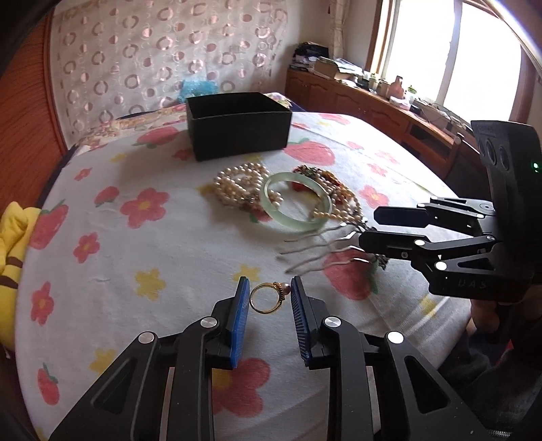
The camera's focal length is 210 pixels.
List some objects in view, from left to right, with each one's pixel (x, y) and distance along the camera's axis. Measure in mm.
- blue plastic bag: [189, 89]; 1539 mm
- black open box: [222, 125]; 212 mm
- white pearl necklace: [240, 187]; 189 mm
- light green jade bangle: [292, 223]; 175 mm
- cardboard box: [329, 69]; 1350 mm
- white pearl necklace: [346, 207]; 205 mm
- pink bottle: [396, 90]; 1113 mm
- wooden cabinet: [435, 148]; 899 mm

